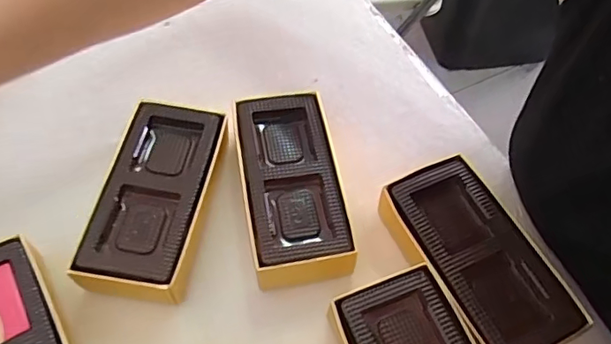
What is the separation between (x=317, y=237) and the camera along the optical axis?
0.290 metres

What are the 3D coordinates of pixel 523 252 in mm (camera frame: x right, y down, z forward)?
(117, 44, 286)

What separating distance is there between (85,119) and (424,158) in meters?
0.230

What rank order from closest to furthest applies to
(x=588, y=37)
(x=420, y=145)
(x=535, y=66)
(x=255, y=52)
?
1. (x=588, y=37)
2. (x=420, y=145)
3. (x=255, y=52)
4. (x=535, y=66)

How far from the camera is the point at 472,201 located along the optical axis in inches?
11.80

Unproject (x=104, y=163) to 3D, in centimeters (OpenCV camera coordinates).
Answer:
(-13.1, -0.5, 34.4)

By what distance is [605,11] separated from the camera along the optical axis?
0.858ft

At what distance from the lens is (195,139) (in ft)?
1.045

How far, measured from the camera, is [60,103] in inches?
14.18

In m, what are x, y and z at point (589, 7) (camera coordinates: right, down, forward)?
(0.140, -0.081, 0.261)

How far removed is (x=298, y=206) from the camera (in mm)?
298

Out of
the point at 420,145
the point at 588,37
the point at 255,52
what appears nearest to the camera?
the point at 588,37

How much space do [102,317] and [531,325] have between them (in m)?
0.223

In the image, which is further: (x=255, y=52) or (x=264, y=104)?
(x=255, y=52)

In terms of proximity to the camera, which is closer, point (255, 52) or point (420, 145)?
point (420, 145)

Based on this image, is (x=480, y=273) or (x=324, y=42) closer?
(x=480, y=273)

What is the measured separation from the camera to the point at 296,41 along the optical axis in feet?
1.357

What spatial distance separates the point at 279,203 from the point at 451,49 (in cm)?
104.3

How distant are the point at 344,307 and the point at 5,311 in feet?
0.540

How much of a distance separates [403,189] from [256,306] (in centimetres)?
10.6

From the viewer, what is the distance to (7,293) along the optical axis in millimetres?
261

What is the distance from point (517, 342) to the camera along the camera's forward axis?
0.852 feet

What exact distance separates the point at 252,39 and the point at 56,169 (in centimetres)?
17.2
